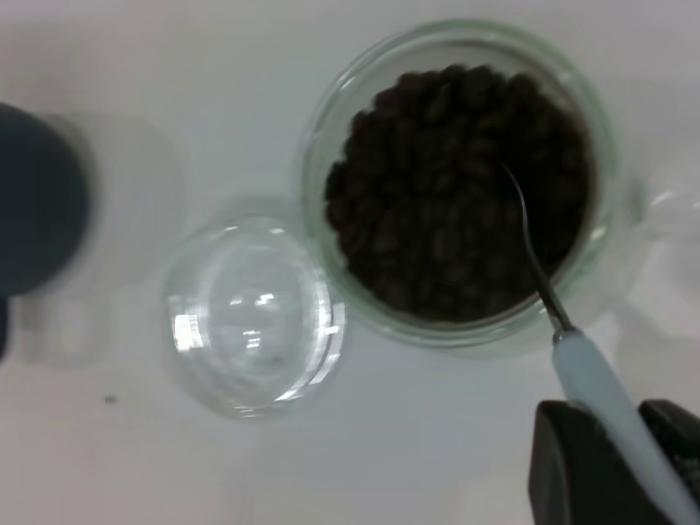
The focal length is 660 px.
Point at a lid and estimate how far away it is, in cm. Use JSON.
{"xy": [256, 322], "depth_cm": 28.9}
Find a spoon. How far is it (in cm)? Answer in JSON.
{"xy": [669, 492], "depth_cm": 11.1}
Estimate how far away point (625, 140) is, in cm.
23.5
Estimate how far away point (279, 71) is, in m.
0.292
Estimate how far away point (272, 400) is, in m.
0.284
